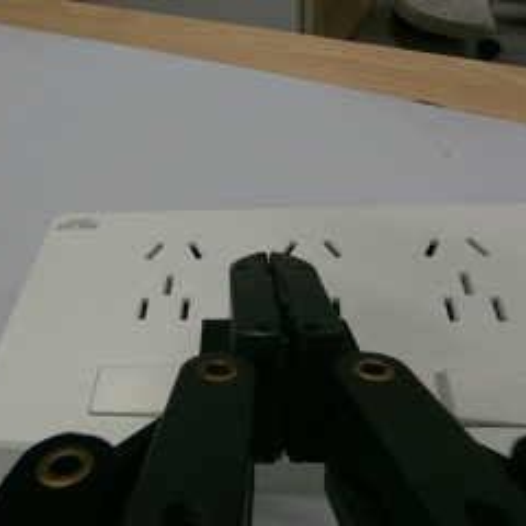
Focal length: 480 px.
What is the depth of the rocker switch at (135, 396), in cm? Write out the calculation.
Physical size: about 1.3 cm
Opposite edges: (135, 367), (135, 415)
Size in pixels = 415 - 367 = 48 px
Distance = focal length * physical size / size in pixels = 480 * 1.3 / 48 = 13.0 cm
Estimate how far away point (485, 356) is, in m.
0.121
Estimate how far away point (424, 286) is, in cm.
13.7
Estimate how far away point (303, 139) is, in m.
0.231
